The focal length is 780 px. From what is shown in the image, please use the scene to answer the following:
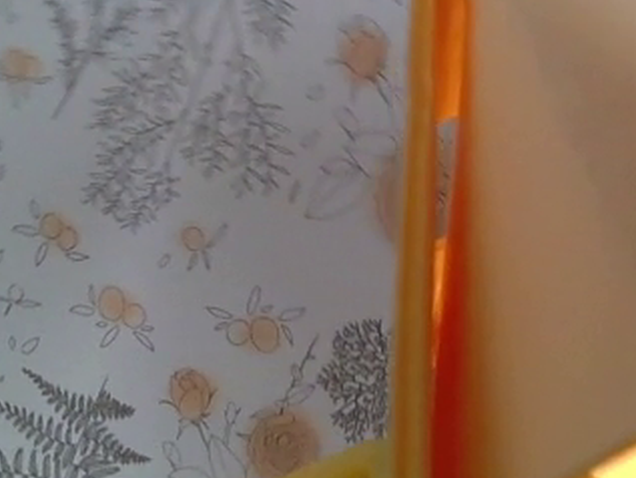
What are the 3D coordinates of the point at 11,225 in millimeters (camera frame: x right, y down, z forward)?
(-115, -6, 313)

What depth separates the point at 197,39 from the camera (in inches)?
10.77

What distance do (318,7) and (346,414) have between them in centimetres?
14.0

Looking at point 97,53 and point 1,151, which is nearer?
point 97,53

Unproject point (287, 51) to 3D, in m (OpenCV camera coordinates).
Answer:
(-0.010, -0.063, 0.263)

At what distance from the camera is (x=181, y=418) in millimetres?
302

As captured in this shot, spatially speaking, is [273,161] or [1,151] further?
[1,151]

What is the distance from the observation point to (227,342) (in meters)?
0.290

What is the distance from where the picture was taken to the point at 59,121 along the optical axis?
0.979 ft

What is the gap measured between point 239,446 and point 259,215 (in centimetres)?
8.6

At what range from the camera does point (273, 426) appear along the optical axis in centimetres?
28.9

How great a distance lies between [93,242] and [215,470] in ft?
0.315

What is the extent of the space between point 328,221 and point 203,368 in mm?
74

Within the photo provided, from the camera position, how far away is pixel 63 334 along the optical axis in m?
0.314

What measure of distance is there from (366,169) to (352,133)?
0.042 ft

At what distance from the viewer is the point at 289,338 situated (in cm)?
28.1

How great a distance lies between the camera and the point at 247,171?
0.904 ft

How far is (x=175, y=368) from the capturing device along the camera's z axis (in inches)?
11.77

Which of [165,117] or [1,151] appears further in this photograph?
[1,151]

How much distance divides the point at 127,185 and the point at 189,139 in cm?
3.1

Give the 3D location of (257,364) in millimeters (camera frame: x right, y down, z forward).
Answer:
(-20, 44, 287)
